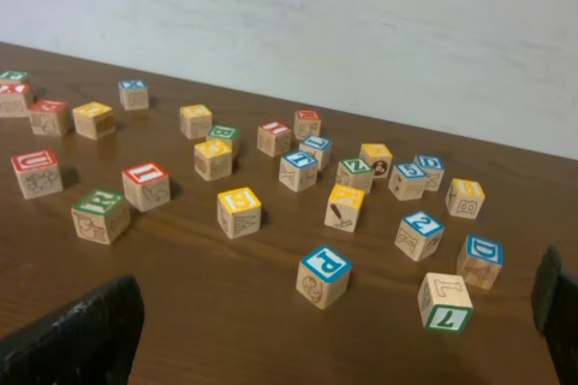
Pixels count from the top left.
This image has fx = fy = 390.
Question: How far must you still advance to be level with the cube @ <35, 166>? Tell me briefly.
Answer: Close to 235 mm.

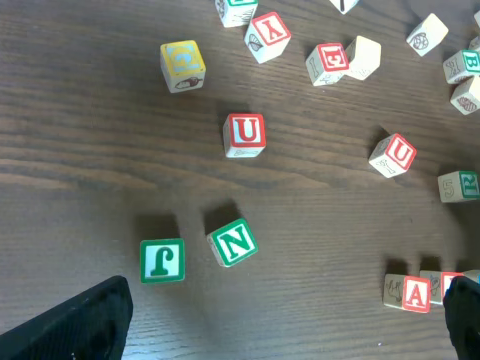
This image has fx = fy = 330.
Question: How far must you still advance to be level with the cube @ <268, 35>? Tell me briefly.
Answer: Close to 262 mm.

